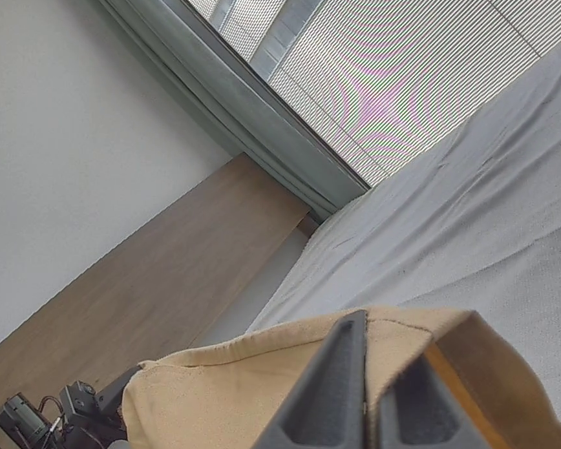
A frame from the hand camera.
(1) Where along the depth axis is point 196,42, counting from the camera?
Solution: Point 196,42 sits about 125.4 cm away.
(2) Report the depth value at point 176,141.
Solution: Roughly 143.6 cm from the viewpoint.
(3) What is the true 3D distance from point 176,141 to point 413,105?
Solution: Estimated: 99.9 cm.
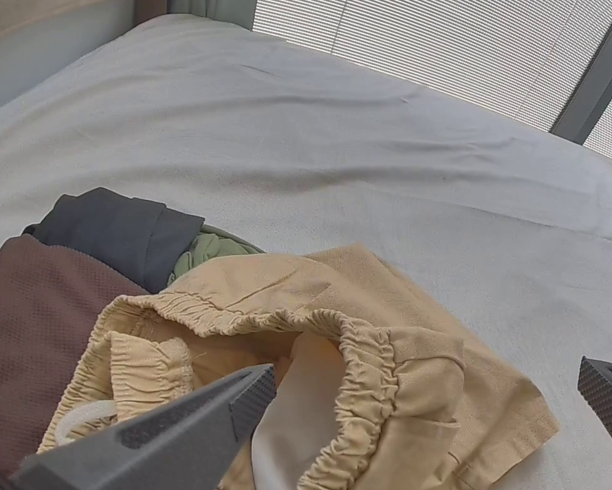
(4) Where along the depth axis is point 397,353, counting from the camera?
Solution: Point 397,353 sits about 12.9 cm away.
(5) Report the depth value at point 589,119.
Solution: Roughly 92.0 cm from the viewpoint.
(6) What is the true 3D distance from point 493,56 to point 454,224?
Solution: Estimated: 97.8 cm.
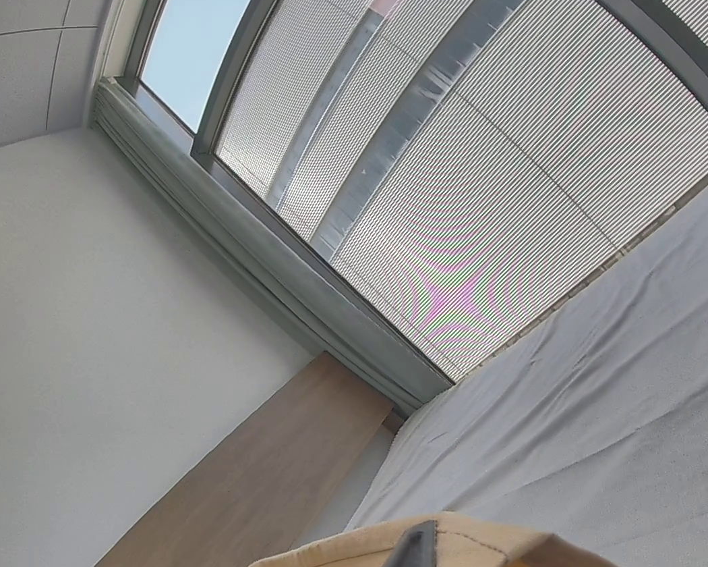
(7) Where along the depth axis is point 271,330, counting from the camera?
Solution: Point 271,330 sits about 157.2 cm away.
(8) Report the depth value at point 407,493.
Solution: Roughly 76.5 cm from the viewpoint.
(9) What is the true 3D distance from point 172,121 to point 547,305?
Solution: Estimated: 208.5 cm.
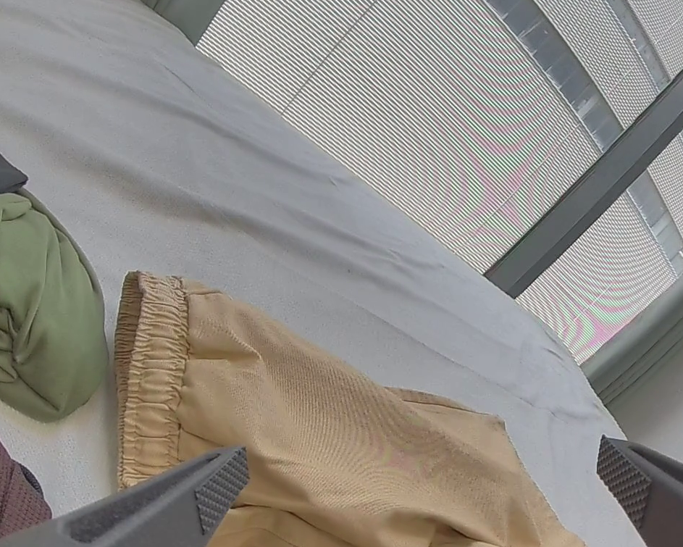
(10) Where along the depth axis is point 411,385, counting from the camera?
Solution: Point 411,385 sits about 41.6 cm away.
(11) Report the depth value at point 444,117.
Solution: Roughly 113.8 cm from the viewpoint.
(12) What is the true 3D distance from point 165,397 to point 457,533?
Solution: Estimated: 21.1 cm.
